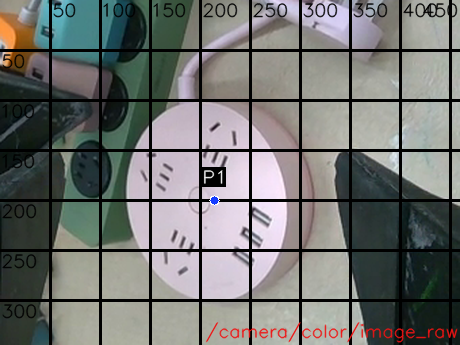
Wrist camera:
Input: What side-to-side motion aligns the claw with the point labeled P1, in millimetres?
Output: 7 to the right
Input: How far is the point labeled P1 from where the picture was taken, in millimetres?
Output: 283
